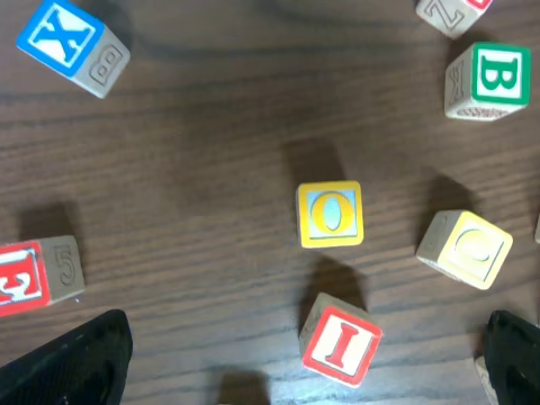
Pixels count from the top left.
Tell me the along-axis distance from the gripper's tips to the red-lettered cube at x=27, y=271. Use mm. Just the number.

60

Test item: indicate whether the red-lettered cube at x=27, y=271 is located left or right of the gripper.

left

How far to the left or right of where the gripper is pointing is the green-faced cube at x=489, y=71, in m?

0.092 right

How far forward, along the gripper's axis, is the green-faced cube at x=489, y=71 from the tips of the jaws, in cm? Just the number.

11.9

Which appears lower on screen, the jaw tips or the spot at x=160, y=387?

the spot at x=160, y=387

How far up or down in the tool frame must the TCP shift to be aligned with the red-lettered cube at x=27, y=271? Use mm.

26 down

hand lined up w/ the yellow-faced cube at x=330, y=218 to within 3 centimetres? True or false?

true

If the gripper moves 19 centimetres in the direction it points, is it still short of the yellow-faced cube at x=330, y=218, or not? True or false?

false

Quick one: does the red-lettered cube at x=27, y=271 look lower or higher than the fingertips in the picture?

higher

